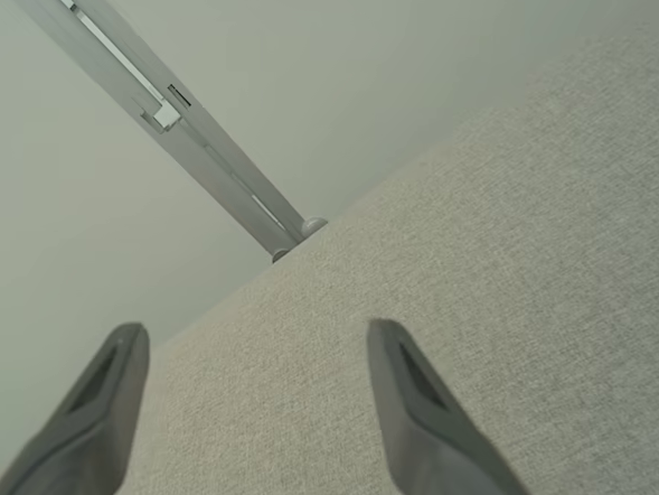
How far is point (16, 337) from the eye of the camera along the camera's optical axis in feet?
2.49

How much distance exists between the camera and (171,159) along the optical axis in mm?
652

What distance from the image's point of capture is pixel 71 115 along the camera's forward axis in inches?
24.08

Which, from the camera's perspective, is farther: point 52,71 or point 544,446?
point 52,71

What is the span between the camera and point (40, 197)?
65.5 centimetres

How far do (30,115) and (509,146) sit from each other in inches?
20.70

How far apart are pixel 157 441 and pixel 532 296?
25.6cm

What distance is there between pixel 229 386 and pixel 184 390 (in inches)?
2.17

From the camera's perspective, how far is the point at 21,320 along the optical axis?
0.75 meters

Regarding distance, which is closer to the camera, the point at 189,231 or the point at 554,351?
the point at 554,351

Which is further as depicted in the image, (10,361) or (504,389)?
(10,361)

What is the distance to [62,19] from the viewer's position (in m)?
0.56

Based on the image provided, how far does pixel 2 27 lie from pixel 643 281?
62.5cm

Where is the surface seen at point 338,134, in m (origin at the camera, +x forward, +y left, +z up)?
(0.667, -0.008, 0.131)

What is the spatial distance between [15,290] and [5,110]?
0.26 m

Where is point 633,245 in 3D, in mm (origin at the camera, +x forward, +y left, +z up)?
(249, -124, 0)

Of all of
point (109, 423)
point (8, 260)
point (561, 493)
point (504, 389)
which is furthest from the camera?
point (8, 260)

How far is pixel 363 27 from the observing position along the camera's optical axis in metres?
0.61

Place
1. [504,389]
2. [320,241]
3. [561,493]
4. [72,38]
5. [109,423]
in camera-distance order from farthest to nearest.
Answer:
1. [72,38]
2. [320,241]
3. [504,389]
4. [561,493]
5. [109,423]

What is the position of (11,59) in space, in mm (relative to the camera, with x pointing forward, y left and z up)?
(575, 351, 211)

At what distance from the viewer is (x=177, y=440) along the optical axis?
1.133 ft

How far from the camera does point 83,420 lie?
77 millimetres

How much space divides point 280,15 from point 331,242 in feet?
1.00
